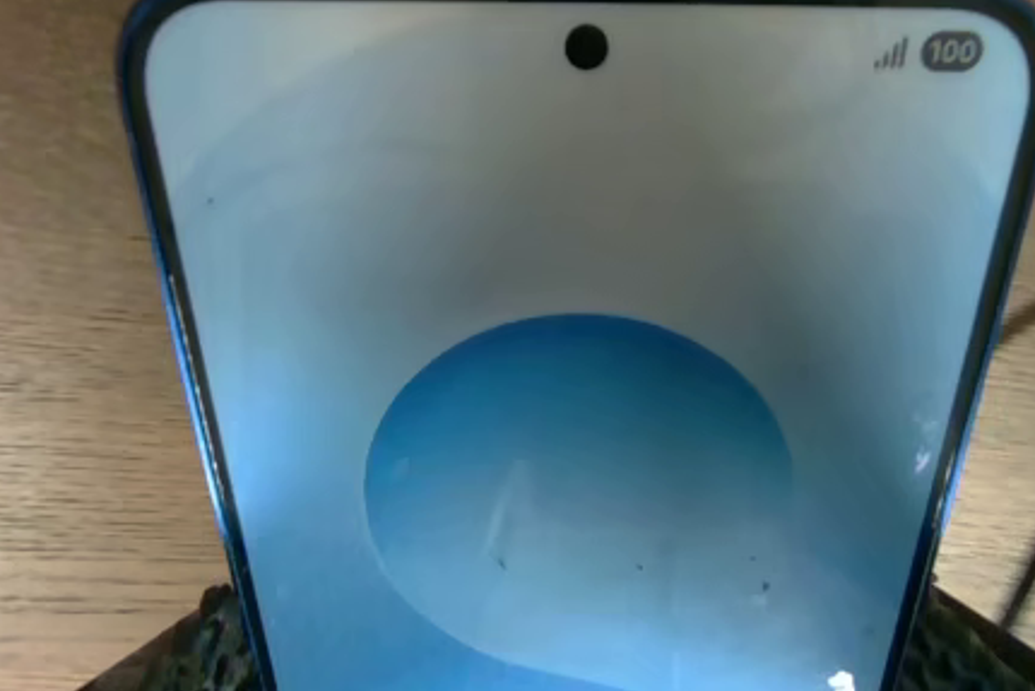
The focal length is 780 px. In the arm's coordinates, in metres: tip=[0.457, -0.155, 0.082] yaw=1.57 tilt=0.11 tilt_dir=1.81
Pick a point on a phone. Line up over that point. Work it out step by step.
Phone: at (588, 220)
Going straight down, the gripper lands at: (578, 632)
Error right in the picture ≈ 0.000 m
Error up in the picture ≈ 0.053 m
Picture right, in the arm's axes = (cos(yaw), sin(yaw)) = (cos(1.57), sin(1.57)) = (0.001, 1.000)
Picture up, in the arm's axes = (-sin(yaw), cos(yaw)) = (-1.000, 0.001)
Move = error right × picture right + error up × picture up = 0.000 × (0.001, 1.000) + 0.053 × (-1.000, 0.001) = (-0.053, 0.000) m
Target = tip + move = (0.457, -0.155) + (-0.053, 0.000) = (0.404, -0.155) m
Length of the move = √((-0.053)² + 0.000²) = 0.053 m
Already lined up (within 0.02 m)? 0.053 ≥ 0.02, so no
